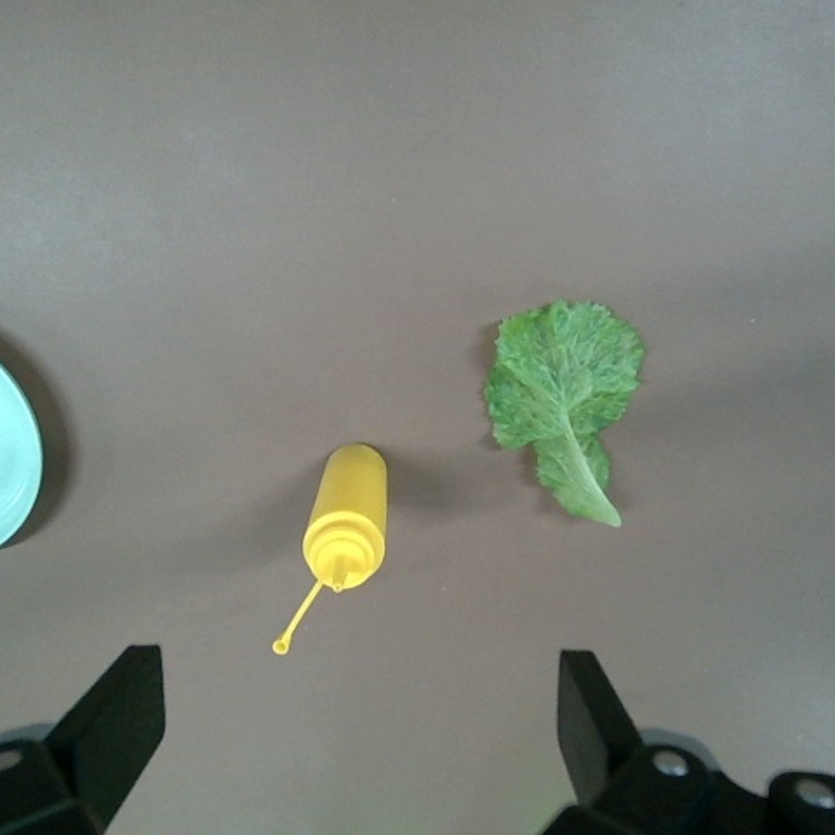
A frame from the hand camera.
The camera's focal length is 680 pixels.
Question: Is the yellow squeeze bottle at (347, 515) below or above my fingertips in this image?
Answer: above

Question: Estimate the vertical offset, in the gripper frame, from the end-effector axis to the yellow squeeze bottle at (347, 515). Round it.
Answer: 2 centimetres down

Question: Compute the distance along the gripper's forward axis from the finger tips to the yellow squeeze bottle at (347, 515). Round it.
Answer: 23 centimetres

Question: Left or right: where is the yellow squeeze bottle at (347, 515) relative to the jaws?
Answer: left

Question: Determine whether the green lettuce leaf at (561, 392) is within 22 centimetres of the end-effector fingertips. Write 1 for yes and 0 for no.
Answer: 0

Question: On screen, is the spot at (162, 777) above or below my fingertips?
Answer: below

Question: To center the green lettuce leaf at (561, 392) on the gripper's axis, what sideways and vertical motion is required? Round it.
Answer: 12 centimetres right, 4 centimetres up

